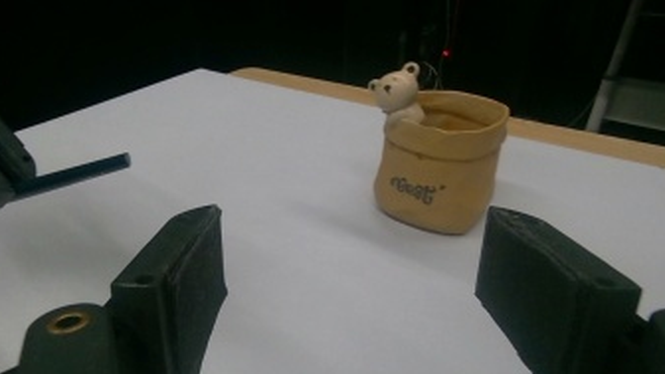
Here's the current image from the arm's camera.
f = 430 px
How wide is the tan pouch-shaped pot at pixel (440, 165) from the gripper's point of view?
7.2 cm
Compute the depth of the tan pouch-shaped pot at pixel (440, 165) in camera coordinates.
26.5 cm
